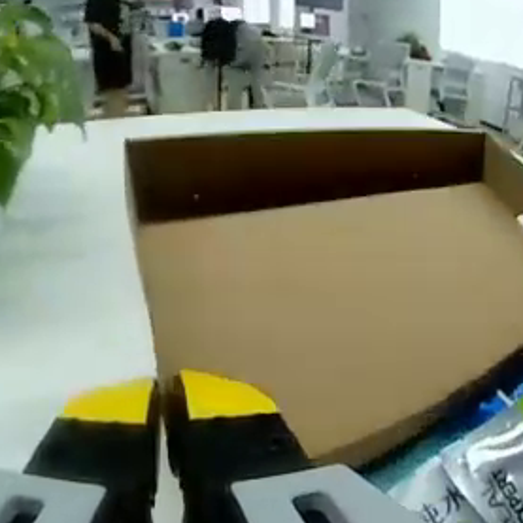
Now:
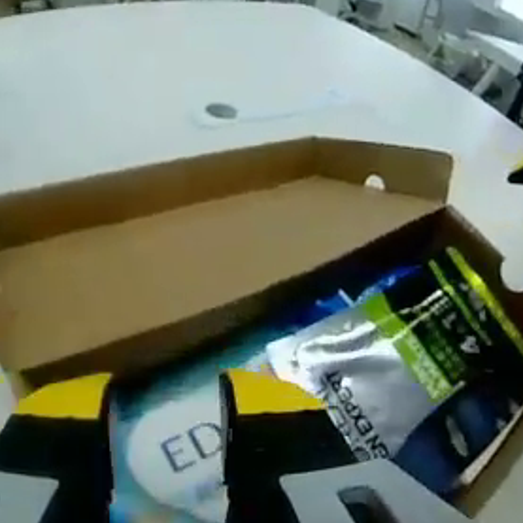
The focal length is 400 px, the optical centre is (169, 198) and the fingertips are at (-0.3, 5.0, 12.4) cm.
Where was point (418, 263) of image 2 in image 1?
out of view
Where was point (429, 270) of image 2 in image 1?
out of view
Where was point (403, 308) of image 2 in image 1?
out of view
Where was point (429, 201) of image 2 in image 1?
out of view
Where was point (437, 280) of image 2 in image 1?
out of view
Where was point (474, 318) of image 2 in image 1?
out of view
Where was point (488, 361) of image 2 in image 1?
out of view
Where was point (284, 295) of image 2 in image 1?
[452, 405]
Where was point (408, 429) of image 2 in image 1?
out of view
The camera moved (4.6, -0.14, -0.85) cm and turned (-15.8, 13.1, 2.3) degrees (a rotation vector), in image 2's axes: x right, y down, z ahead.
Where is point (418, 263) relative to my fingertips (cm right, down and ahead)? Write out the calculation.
In image 1: out of view, so can't triangulate
Depth ≈ 22.1 cm
Right of the camera ≈ 16.2 cm
Down from the camera ≈ 4.2 cm
From the fingertips = (right, down, depth) − fingertips = (16.2, 4.2, 22.1) − (-0.3, 5.0, 12.4) = (16.5, -0.8, 9.7) cm
Between the fingers? no
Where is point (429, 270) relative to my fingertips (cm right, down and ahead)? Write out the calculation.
In image 1: out of view, so can't triangulate
Depth ≈ 21.4 cm
Right of the camera ≈ 16.7 cm
Down from the camera ≈ 4.6 cm
From the fingertips = (right, down, depth) − fingertips = (16.7, 4.6, 21.4) − (-0.3, 5.0, 12.4) = (17.0, -0.4, 9.0) cm
Between the fingers? no
